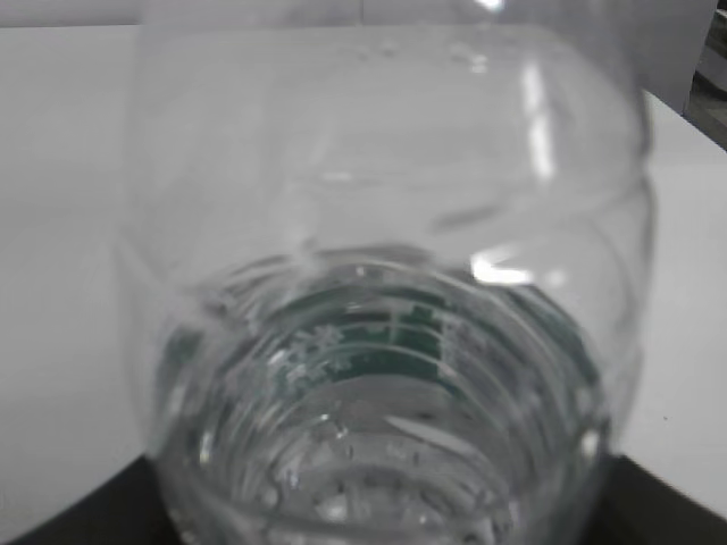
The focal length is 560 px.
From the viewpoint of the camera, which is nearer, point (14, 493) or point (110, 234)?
point (14, 493)

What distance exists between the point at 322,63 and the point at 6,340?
307mm

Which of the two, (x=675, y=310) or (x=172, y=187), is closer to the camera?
(x=675, y=310)

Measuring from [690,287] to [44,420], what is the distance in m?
0.238

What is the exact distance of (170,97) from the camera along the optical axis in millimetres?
383

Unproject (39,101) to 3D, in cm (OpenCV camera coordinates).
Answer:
(-21.8, -10.2, 38.0)

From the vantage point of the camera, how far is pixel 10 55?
0.452 meters

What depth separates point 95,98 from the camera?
387mm

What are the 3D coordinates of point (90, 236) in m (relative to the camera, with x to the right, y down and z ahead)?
(-0.124, -0.008, 0.257)

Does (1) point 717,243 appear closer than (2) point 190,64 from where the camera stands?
Yes

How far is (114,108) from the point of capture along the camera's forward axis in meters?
0.373

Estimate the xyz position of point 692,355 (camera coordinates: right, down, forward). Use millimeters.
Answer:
(115, 36, 196)

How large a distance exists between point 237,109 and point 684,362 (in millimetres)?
297

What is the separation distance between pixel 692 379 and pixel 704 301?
4.5cm

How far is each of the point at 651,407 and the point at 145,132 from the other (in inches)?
12.13

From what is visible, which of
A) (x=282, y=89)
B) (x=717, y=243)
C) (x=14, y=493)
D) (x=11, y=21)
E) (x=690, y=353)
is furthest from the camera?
(x=11, y=21)

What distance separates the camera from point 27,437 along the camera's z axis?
6.76 inches

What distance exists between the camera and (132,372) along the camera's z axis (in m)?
0.196

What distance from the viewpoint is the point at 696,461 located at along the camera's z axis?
0.537ft

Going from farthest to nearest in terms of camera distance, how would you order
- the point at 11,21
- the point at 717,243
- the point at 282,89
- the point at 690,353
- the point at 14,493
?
the point at 11,21 > the point at 282,89 > the point at 717,243 > the point at 690,353 > the point at 14,493

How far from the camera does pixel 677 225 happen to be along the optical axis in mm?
259

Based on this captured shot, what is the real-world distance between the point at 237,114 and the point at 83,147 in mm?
95

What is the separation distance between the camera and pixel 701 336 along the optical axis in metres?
0.204
